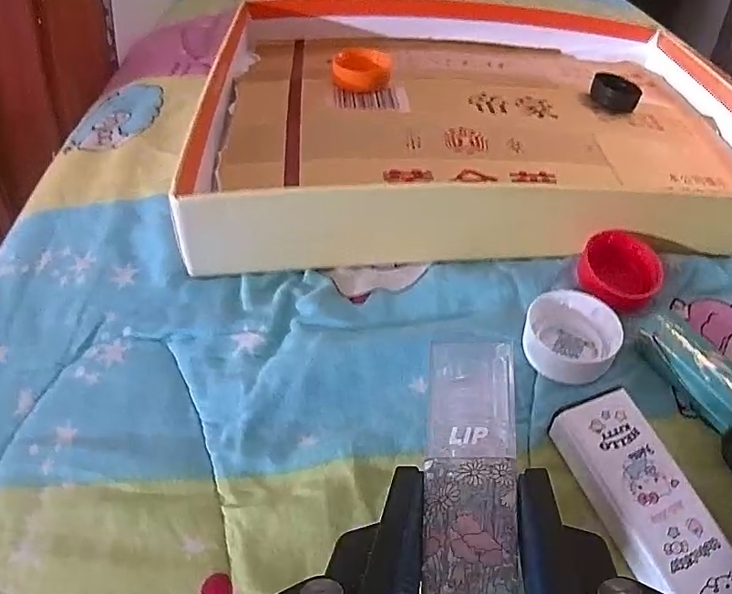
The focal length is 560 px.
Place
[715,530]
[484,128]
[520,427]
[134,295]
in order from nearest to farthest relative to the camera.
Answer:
[715,530] → [520,427] → [134,295] → [484,128]

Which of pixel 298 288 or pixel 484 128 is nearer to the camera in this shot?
pixel 298 288

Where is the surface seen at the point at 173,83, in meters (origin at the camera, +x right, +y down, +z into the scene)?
(-0.119, -0.127, 0.307)

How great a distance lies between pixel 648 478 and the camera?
0.417 ft

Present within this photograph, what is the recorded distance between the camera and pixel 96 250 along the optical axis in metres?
0.201

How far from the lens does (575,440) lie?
13.8 centimetres

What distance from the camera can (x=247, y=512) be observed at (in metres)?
0.132

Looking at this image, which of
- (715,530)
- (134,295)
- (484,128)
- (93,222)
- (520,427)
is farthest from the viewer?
(484,128)

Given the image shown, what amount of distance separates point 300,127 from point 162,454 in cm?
16.5

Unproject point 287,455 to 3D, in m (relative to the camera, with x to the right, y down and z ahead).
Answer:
(-0.021, 0.041, 0.143)

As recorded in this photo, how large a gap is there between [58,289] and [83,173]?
7.7cm

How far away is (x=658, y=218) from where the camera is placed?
191 mm

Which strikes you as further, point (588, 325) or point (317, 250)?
point (317, 250)

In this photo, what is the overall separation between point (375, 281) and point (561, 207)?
0.225 ft

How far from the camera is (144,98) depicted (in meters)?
0.291

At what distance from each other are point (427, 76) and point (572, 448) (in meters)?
0.231

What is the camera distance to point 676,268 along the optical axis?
197 millimetres

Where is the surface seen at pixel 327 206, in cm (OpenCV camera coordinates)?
(-1.2, -2.8, 17.5)

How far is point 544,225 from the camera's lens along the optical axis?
0.621 feet

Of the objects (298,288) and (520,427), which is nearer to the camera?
(520,427)

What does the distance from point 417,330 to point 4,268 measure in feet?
0.550

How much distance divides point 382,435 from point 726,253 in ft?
0.564

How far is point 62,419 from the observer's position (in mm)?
149
